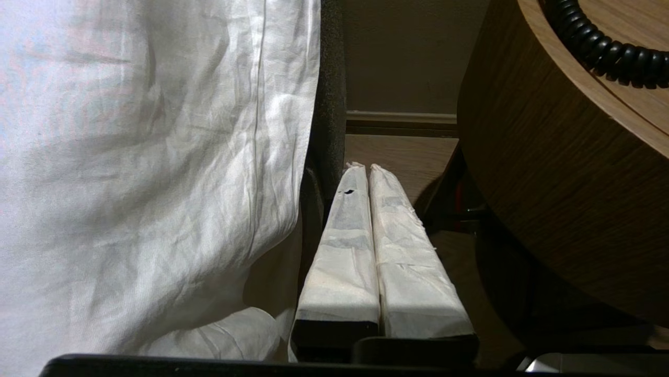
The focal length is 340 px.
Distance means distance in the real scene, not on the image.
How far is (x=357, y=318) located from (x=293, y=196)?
0.155 meters

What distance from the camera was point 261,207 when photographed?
0.655 ft

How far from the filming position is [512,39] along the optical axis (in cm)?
23.0

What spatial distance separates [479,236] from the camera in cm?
77.0

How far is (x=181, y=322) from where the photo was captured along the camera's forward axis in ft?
0.536

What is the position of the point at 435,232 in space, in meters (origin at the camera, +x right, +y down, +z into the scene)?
(0.231, 0.094, 0.790)

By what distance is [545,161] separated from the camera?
0.233m

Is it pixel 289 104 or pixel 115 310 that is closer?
pixel 115 310

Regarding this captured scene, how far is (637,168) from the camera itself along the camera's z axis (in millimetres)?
179

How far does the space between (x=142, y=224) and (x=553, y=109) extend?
23.4cm

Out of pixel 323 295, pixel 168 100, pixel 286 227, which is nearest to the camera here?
pixel 323 295

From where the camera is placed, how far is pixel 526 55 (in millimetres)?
217

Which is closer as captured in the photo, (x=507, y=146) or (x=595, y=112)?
(x=595, y=112)

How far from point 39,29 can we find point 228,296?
0.150m

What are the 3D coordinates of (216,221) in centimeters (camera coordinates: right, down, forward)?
(-6.1, 1.5, 17.5)

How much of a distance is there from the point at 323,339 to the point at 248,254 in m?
0.131

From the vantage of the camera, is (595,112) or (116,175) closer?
(116,175)

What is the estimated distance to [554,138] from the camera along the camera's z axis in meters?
0.216

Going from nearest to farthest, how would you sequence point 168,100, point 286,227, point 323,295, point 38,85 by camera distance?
point 323,295 → point 38,85 → point 168,100 → point 286,227

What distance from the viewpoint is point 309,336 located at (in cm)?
7.1

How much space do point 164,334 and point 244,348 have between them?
0.059m

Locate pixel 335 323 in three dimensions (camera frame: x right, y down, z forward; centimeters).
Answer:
(0.0, 2.8, 7.2)

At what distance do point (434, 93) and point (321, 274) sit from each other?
786 millimetres
